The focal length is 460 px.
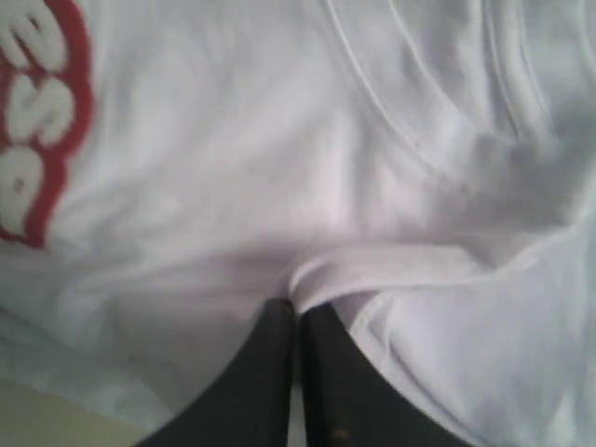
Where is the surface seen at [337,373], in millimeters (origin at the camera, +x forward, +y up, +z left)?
(81, -30, -7)

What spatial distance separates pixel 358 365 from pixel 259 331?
0.075 ft

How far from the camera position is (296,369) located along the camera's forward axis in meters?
0.113

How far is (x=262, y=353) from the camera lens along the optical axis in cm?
8.8

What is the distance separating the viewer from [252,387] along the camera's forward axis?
0.250ft

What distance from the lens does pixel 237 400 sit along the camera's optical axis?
72mm

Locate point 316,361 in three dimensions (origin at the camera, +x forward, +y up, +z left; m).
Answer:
(0.087, -0.030, -0.004)

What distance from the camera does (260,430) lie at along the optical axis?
0.209 ft

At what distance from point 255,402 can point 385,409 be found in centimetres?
2.0

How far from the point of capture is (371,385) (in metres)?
0.078

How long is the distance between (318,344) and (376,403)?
22 mm

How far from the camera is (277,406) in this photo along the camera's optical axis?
0.073 m

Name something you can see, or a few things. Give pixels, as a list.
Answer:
- white T-shirt (232, 168)
- ribbed collar (411, 140)
- fuzzy lettering (32, 120)

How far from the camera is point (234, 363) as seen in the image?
0.085 metres
